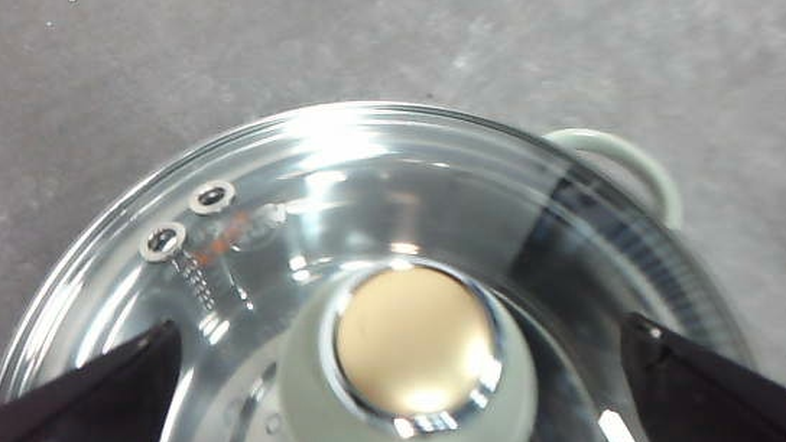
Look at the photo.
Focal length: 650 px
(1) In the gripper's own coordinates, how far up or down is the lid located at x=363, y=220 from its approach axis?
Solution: 36 millimetres down
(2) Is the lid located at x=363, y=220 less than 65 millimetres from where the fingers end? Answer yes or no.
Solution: no
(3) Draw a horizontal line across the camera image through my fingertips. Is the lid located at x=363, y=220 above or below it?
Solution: above
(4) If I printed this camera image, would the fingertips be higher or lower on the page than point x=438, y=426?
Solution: higher
